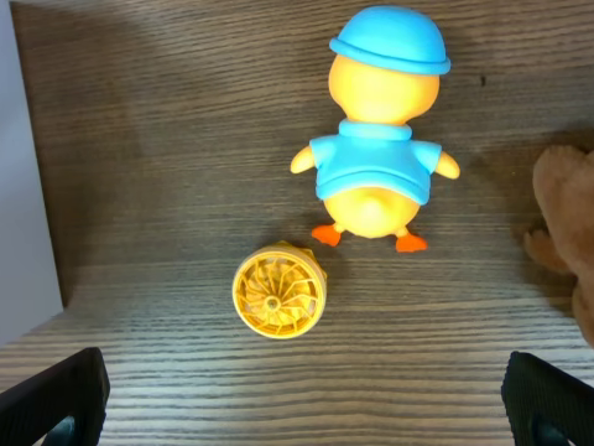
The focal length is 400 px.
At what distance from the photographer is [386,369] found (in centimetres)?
24.1

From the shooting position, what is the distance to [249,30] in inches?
8.48

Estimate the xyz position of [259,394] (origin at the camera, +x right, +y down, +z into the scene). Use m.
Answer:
(-0.024, 0.110, 0.257)

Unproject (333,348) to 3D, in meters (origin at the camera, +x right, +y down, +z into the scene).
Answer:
(0.022, 0.076, 0.243)

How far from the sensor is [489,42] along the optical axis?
19.8cm

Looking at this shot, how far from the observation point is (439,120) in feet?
0.685

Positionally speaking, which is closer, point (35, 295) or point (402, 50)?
point (402, 50)

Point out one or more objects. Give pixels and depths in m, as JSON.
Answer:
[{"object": "yellow ribbed disc", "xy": [279, 294], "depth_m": 0.217}, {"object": "yellow duck", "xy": [376, 161], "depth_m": 0.176}]

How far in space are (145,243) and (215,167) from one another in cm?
6.6

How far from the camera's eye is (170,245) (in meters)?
0.247

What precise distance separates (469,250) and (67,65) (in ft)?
0.832

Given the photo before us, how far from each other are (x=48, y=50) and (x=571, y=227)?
289mm

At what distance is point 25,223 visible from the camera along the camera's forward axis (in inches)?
9.42

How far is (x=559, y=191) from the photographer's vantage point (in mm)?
172

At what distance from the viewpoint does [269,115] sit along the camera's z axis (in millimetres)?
222

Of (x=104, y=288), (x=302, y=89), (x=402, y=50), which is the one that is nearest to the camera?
(x=402, y=50)

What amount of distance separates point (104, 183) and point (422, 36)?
19.5 cm

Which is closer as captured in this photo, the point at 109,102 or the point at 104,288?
the point at 109,102
